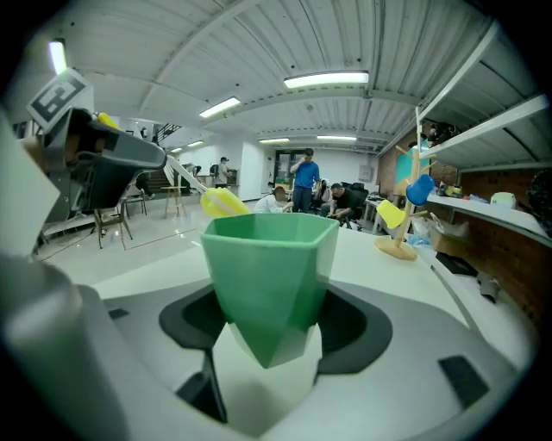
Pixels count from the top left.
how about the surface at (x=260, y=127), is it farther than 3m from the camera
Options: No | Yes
Yes
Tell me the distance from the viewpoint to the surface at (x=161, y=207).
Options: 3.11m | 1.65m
3.11m
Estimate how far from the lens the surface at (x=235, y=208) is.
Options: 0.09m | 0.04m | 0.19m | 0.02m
0.19m
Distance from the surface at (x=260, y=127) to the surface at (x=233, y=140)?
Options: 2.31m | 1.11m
1.11m
